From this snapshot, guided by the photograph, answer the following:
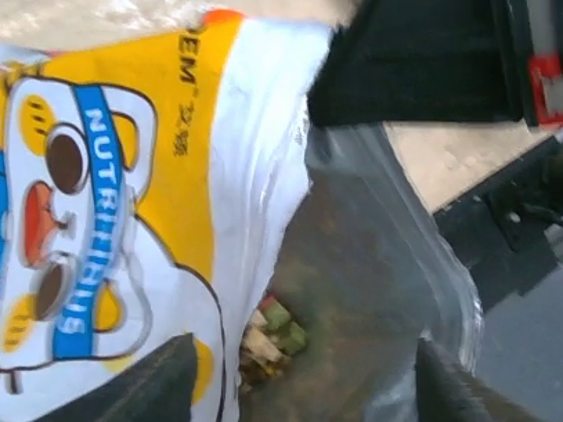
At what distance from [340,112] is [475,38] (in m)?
0.055

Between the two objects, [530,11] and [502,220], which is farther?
[502,220]

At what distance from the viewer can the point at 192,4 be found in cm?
49.6

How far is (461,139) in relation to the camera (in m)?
0.588

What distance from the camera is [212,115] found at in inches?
7.34

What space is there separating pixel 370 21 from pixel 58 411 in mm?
142

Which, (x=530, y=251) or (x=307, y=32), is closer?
(x=307, y=32)

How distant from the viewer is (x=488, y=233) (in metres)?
0.579

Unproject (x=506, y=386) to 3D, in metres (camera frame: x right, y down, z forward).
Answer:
(0.225, 0.175, 0.564)

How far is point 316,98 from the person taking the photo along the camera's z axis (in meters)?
0.209

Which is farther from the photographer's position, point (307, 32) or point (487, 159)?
point (487, 159)

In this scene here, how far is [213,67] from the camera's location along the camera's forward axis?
17.9 centimetres

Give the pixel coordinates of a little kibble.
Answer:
(274, 334)

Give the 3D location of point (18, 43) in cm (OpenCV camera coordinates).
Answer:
(-18.3, -11.7, 44.2)

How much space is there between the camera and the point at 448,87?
182 mm

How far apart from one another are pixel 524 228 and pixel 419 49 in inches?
18.39

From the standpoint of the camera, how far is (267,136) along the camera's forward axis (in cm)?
17.6

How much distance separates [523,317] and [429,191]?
0.542 ft
